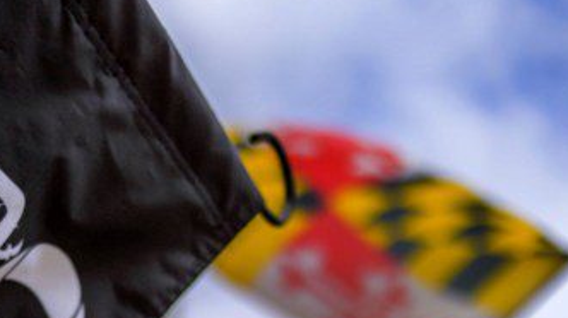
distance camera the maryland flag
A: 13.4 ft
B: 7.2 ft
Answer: A
